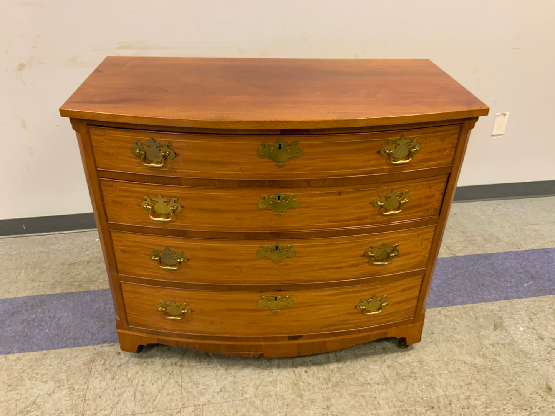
What size is the top drawer at (272, 152) along its longest edge (m)? A rough figure will do. Answer in JSON. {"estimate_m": 0.9}
I'm about to grab the antique dresser. How wide is it (m)? A rough figure will do. Answer in JSON. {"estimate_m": 1.0}
So how far away from us is the antique dresser in this picture (m)? A rough figure will do. Answer in JSON. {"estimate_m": 1.6}
